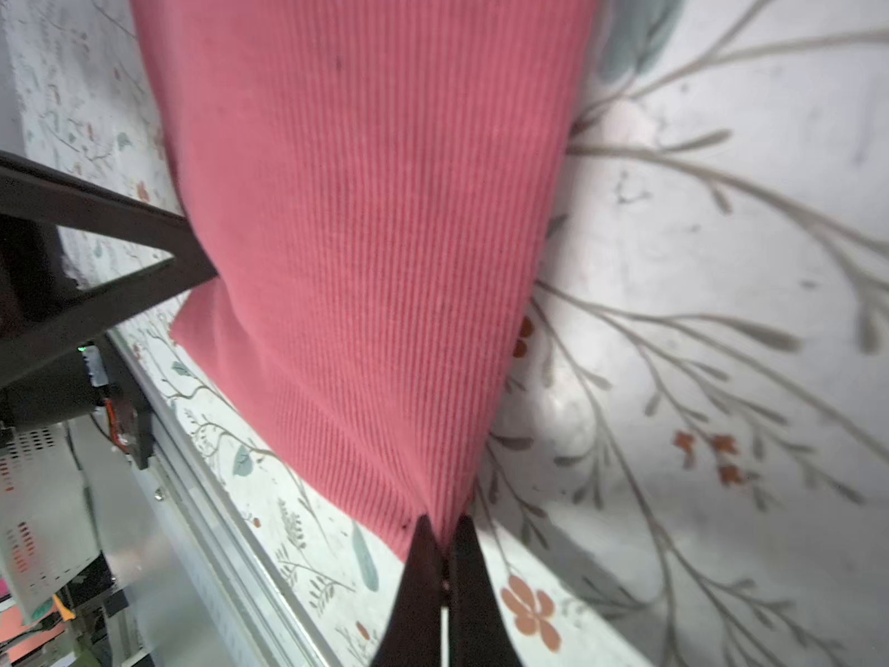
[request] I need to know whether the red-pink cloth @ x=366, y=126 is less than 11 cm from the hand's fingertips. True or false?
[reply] true
